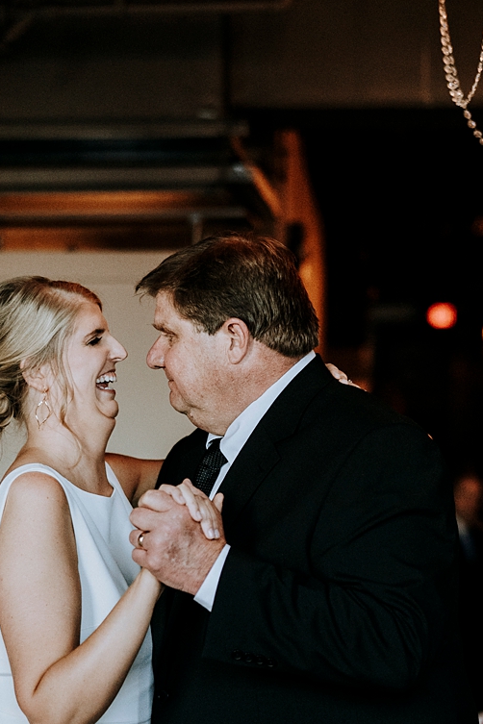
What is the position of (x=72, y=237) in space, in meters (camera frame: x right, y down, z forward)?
(-0.89, -0.65, 6.69)

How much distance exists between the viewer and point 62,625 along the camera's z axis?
204 centimetres

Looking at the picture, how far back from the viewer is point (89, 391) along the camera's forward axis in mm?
2340

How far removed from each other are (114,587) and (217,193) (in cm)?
311

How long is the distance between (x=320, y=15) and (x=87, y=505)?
3.30 metres

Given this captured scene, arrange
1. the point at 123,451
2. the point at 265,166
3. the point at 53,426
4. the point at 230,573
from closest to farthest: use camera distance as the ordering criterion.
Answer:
the point at 230,573 → the point at 53,426 → the point at 123,451 → the point at 265,166

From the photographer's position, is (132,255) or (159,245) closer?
(132,255)

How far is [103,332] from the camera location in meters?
2.39

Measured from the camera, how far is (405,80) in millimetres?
5052

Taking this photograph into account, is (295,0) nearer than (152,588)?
No

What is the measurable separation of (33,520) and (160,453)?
8.34 ft

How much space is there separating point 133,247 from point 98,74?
65.0 inches

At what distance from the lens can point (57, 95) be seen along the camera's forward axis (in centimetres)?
507

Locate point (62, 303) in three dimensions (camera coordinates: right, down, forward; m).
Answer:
(-0.33, -0.11, 2.35)

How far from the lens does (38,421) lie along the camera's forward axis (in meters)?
2.33

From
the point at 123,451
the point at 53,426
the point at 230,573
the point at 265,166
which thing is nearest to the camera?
the point at 230,573

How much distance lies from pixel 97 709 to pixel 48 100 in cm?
351

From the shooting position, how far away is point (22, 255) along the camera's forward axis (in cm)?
471

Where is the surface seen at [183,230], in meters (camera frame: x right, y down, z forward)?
(-0.29, -0.64, 6.23)

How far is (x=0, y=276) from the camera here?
184 inches

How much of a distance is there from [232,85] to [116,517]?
10.1 feet

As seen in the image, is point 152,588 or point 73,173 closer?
point 152,588

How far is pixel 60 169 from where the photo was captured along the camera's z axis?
491cm
